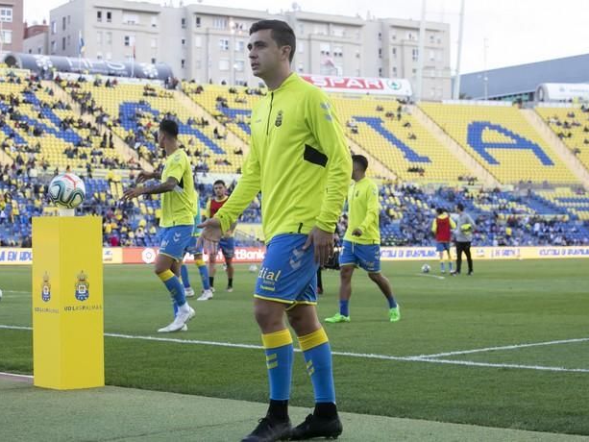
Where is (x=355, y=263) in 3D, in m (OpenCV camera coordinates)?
(0.82, 0.57, 14.54)

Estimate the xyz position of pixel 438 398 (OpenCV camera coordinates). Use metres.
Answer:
(1.02, 1.26, 7.73)

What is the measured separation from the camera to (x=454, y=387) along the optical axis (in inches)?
326

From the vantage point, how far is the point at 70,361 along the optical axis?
836 cm

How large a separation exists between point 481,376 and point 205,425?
309 centimetres

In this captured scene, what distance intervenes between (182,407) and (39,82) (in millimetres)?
53506

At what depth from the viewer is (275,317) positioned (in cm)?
627

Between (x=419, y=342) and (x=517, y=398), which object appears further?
(x=419, y=342)

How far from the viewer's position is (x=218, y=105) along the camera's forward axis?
64.1m

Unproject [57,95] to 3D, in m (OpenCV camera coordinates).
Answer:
(-12.65, -6.68, 57.98)

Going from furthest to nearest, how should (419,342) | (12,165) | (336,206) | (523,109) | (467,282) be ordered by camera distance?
(523,109), (12,165), (467,282), (419,342), (336,206)

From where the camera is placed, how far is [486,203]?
60842mm

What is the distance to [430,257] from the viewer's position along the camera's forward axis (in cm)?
5104

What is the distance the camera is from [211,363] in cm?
995

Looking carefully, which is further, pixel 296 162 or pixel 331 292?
pixel 331 292

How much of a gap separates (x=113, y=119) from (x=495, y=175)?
23.5 m

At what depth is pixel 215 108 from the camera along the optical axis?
208 ft

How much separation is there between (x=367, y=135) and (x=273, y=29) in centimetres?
5988

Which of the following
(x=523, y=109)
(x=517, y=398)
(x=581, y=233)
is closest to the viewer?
(x=517, y=398)

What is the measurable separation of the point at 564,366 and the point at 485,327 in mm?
4219

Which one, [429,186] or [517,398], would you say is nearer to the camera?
[517,398]

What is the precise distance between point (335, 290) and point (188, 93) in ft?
137

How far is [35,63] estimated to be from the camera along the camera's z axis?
63266 mm
